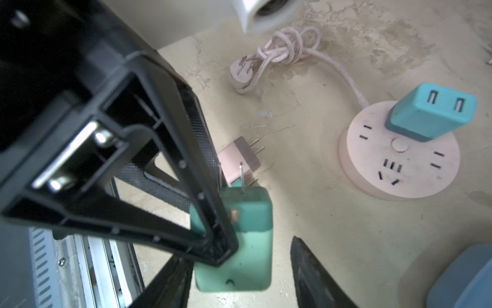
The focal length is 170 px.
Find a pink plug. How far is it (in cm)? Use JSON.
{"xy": [239, 157], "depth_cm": 21.1}
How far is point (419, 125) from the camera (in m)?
0.157
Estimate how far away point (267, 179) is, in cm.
22.3
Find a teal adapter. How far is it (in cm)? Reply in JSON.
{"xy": [431, 117], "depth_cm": 14.5}
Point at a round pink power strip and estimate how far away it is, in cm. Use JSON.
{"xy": [399, 165], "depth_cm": 17.4}
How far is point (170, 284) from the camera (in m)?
0.065
